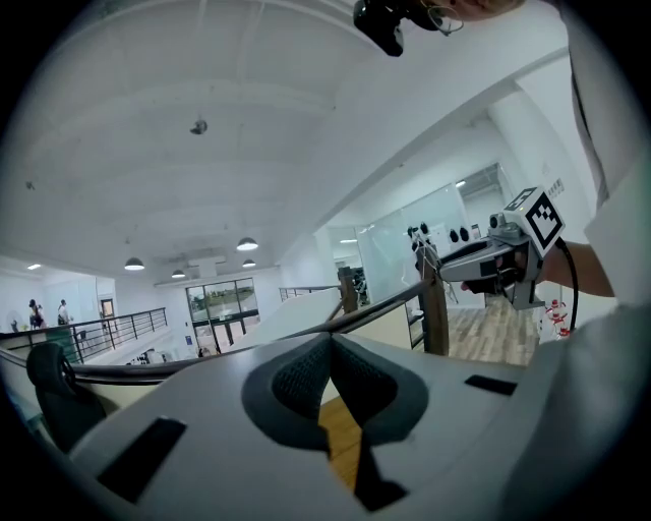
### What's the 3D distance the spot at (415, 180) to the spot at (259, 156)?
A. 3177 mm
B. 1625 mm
A

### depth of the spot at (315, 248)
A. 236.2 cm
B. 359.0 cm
B

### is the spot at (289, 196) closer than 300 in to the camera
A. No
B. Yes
B

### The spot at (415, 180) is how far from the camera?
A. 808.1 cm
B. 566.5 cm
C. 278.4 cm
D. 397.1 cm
C

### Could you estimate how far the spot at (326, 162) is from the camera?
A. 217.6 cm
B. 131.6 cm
A

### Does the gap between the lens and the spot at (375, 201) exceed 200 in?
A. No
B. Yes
A

